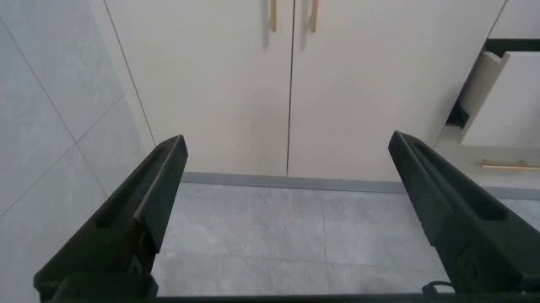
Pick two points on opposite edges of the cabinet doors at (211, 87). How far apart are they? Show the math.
True size ≈ 39.5 cm
Opposite edges: (136, 87), (289, 87)
Size in pixels = 289 − 136 = 153 px
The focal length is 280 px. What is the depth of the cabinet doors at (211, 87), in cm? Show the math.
Distance = focal length × true size ÷ size in pixels = 280 × 39.5 ÷ 153 = 72.3 cm
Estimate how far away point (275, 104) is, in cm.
71.7
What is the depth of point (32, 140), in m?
0.471
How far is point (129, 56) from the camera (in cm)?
65.5
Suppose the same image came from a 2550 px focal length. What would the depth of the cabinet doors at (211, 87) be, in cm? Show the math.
Distance = focal length × true size ÷ size in pixels = 2550 × 39.5 ÷ 153 = 658.3 cm
